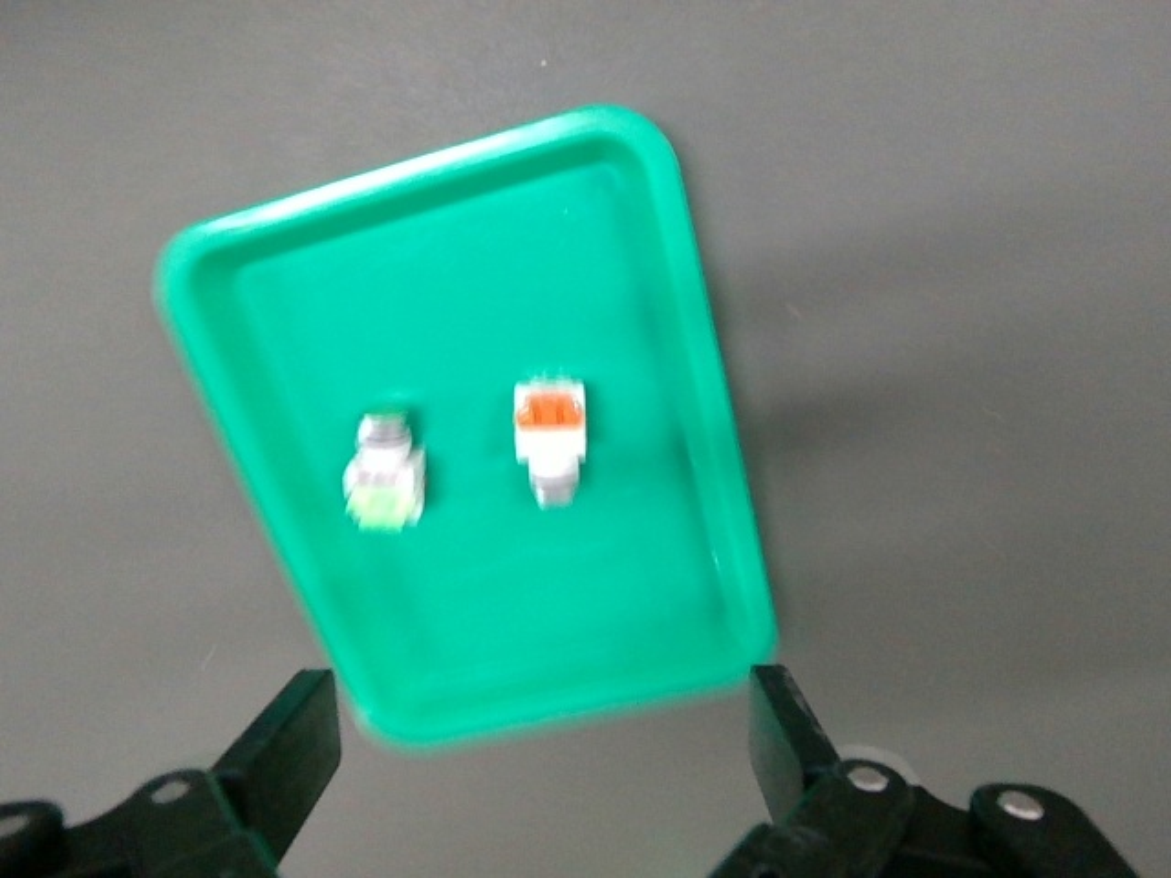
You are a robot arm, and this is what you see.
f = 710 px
Operator: Determine the physical width of the tray.
Robot: 10.4 inches.
